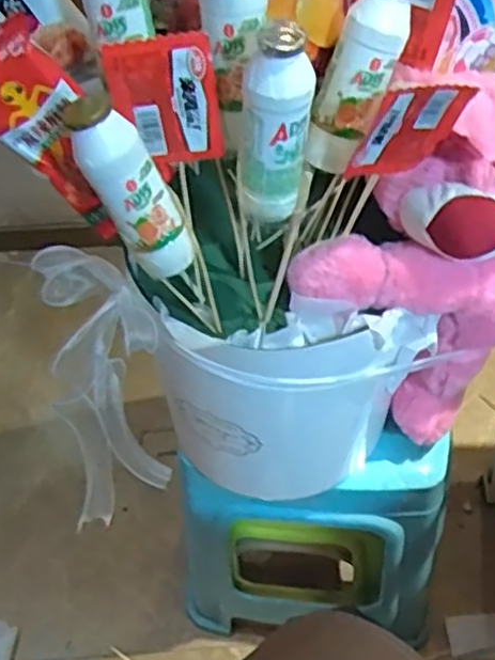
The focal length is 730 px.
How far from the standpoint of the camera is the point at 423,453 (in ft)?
2.322

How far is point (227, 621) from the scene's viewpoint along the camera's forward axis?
0.983 metres

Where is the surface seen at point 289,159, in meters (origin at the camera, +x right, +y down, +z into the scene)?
(0.024, -0.096, 0.414)

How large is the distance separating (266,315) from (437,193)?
0.466 ft

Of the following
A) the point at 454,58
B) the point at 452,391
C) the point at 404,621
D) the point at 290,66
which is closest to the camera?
the point at 290,66

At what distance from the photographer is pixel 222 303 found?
51.6cm

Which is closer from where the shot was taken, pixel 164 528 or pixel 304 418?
pixel 304 418

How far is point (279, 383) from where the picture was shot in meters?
0.538

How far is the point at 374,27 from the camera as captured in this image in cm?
41.3

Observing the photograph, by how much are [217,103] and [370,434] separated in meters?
0.381

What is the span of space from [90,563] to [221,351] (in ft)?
2.234

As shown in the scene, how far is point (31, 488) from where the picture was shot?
1180 mm

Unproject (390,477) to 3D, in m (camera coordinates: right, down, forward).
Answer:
(0.139, 0.144, 0.701)

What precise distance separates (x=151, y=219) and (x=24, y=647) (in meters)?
0.840

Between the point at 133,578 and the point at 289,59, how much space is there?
86.0 cm

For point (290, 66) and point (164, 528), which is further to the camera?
point (164, 528)

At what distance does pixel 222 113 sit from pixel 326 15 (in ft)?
0.281

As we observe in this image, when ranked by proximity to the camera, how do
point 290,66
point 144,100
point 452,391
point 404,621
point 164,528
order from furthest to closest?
point 164,528 > point 404,621 > point 452,391 > point 144,100 > point 290,66

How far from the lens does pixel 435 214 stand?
0.465 metres

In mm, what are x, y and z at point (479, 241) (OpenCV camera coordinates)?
(148, -56, 463)

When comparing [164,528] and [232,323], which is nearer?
[232,323]

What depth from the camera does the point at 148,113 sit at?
427 millimetres

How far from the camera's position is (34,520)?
1.116 metres
